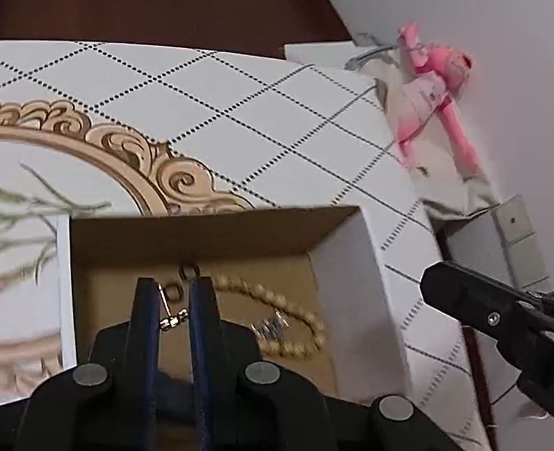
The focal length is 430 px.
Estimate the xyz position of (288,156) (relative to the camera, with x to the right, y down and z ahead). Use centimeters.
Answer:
(1.0, -5.6, 35.0)

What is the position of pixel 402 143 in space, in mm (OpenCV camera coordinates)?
(257, -156, 837)

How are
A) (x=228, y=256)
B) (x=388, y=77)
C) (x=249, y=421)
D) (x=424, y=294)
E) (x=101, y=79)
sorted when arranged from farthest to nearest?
(x=388, y=77), (x=101, y=79), (x=228, y=256), (x=424, y=294), (x=249, y=421)

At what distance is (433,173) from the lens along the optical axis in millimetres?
826

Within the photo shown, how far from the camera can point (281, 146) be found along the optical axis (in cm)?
35.2

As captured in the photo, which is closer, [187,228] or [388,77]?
[187,228]

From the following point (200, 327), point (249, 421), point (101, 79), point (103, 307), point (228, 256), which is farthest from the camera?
point (101, 79)

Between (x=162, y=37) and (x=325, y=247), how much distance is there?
0.861 metres

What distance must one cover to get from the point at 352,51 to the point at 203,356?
84.4 cm

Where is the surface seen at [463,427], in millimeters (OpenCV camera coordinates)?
(169, 172, 320)

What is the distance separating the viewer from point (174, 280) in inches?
10.37

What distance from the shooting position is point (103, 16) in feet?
2.974

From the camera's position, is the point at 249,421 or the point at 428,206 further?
the point at 428,206

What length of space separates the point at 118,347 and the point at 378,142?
0.354m

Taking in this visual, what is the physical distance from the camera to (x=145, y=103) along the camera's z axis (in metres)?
0.311

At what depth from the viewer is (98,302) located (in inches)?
9.34

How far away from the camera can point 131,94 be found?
1.014 feet

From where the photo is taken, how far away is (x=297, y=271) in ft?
1.006

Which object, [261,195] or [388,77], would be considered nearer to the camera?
[261,195]

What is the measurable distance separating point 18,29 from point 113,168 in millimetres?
803

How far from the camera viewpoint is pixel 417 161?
823 mm

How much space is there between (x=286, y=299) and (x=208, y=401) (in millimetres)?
207

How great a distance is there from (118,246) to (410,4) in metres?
0.965
